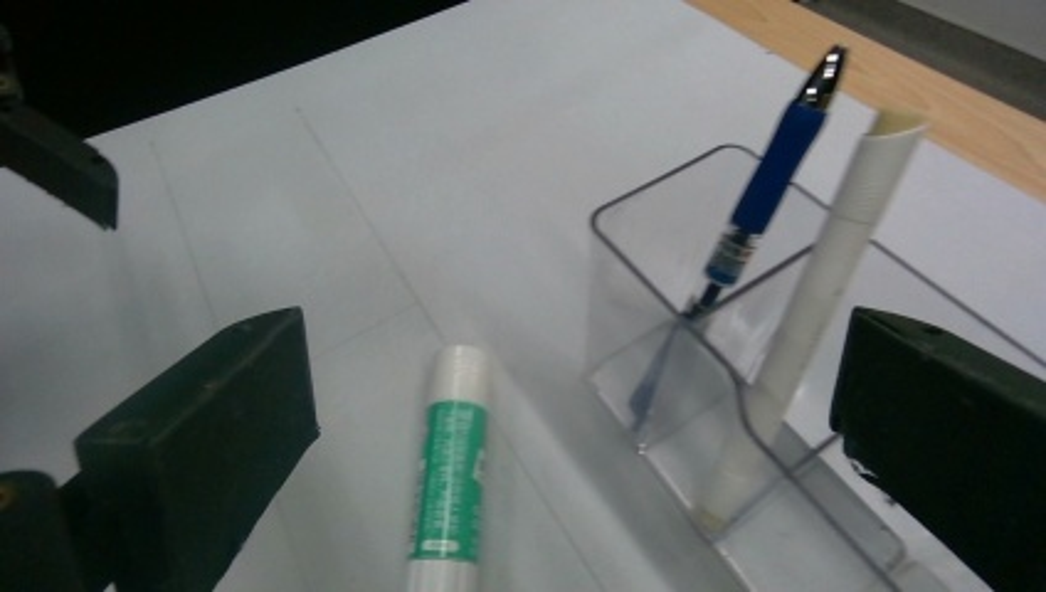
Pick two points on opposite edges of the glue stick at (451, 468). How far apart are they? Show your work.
Actual size ≈ 2.4 cm
Opposite edges: (421, 466), (485, 471)
Size in pixels = sqrt((485 - 421)^2 + (471 - 466)^2) = 64 px
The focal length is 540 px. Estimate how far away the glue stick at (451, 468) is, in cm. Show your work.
Distance from the camera = focal length * actual size / size in pixels = 540 * 2.4 / 64 = 20.2 cm
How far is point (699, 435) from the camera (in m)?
0.158
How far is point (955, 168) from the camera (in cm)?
29.9
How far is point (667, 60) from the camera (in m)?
0.376
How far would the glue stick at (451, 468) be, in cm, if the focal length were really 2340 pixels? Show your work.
Distance from the camera = focal length * actual size / size in pixels = 2340 * 2.4 / 64 = 87.8 cm
